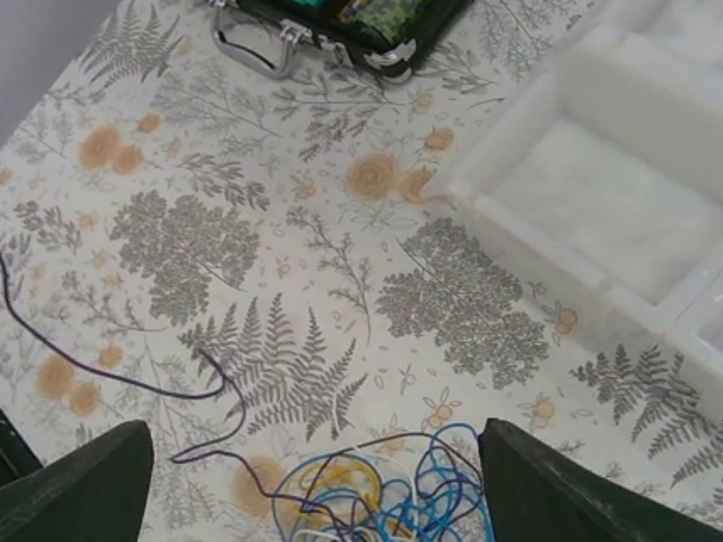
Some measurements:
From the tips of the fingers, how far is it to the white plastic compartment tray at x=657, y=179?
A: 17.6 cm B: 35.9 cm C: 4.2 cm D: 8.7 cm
B
